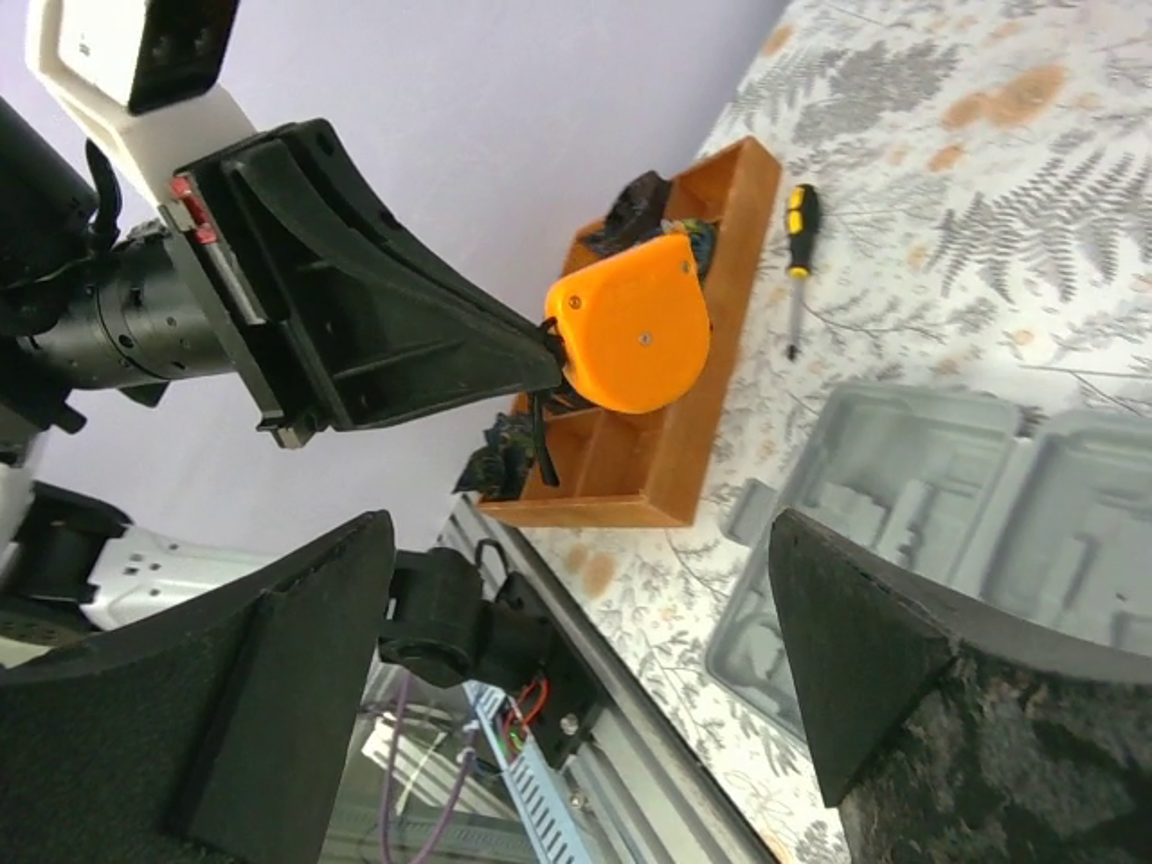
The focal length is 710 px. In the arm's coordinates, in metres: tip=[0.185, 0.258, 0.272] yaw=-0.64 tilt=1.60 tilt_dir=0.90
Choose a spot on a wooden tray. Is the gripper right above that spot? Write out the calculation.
Wooden tray: at (630, 472)
Going straight down, the gripper lands at: (1093, 780)
Error right in the image ≈ -0.230 m
Error up in the image ≈ 0.297 m
Image right, in the arm's axes = (cos(yaw), sin(yaw)) = (cos(-0.64), sin(-0.64)) = (0.802, -0.597)
Image up, in the arm's axes = (-sin(yaw), cos(yaw)) = (0.597, 0.802)
Move = error right × image right + error up × image up = -0.230 × (0.802, -0.597) + 0.297 × (0.597, 0.802) = (-0.007, 0.376) m
Goal = tip + move = (0.185, 0.258) + (-0.007, 0.376) = (0.178, 0.634) m
Distance to move = √((-0.007)² + 0.376²) = 0.376 m
Lined up (within 0.02 m)? 0.376 ≥ 0.02, so no
